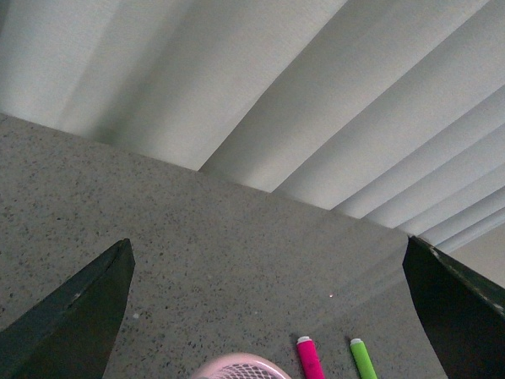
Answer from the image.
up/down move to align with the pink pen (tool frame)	Down by 234 millimetres
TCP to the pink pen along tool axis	114 millimetres
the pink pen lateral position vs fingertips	Right by 61 millimetres
